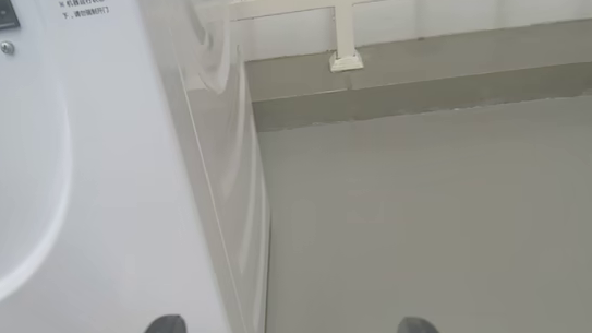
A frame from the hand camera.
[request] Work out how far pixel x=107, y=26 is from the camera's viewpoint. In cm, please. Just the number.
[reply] 32.0
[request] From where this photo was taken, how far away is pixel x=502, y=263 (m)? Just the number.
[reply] 0.704
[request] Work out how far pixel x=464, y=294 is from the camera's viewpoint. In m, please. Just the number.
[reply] 0.667
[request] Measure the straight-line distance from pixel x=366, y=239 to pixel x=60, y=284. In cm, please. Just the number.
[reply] 46.9
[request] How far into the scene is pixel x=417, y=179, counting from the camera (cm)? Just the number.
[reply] 89.7
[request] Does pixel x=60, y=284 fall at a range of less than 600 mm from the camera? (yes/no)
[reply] yes
